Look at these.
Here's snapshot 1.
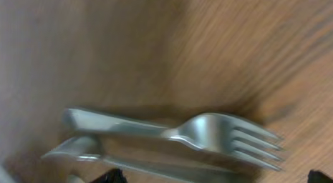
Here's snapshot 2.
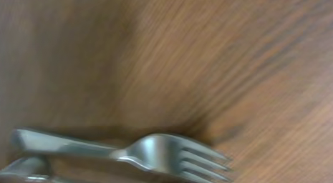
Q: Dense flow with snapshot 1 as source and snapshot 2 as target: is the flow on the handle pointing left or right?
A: Left.
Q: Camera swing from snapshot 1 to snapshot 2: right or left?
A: Right.
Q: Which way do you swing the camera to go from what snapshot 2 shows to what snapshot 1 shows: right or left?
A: Left.
